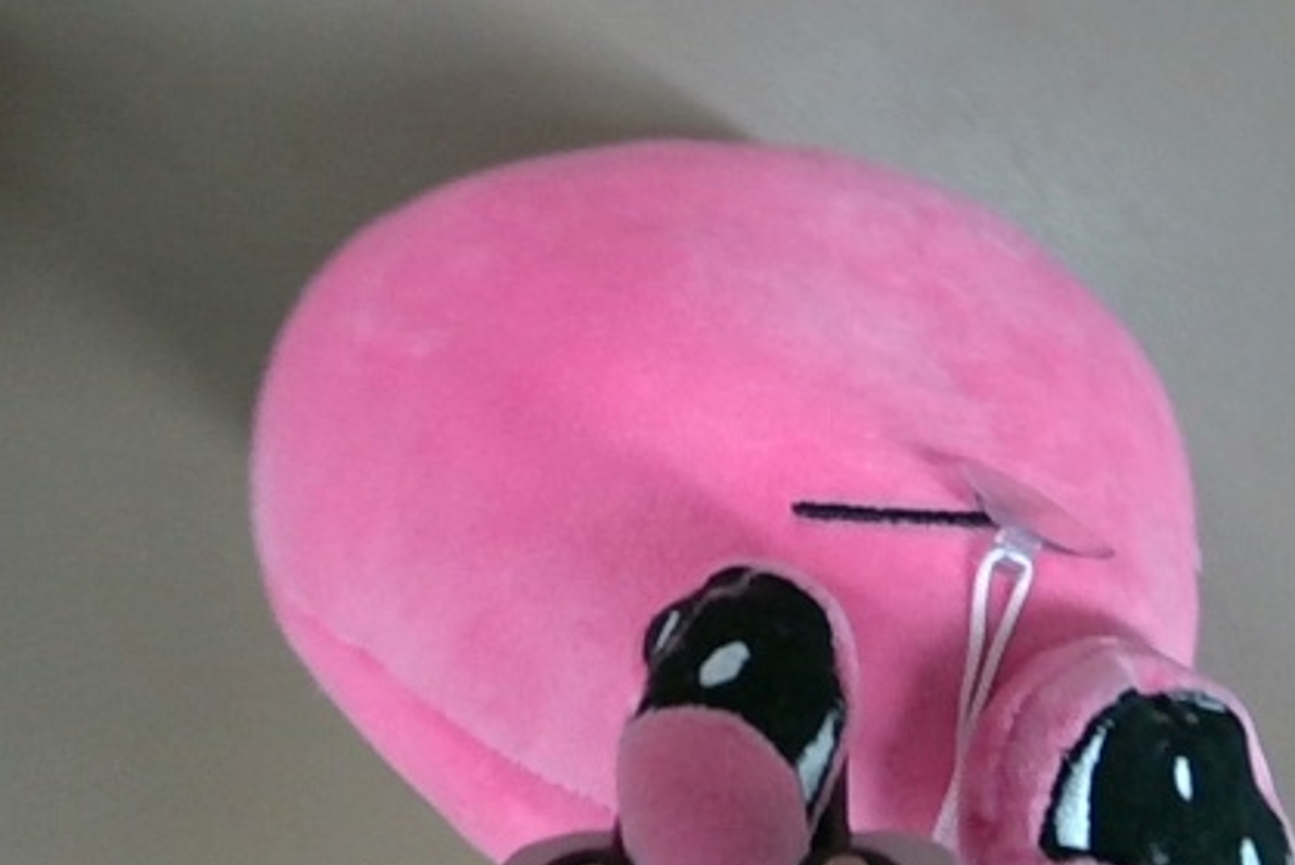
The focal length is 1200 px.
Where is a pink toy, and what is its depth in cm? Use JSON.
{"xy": [689, 475], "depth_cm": 28.0}
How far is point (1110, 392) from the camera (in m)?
0.34
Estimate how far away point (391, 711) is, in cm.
27.8
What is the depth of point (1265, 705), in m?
0.45
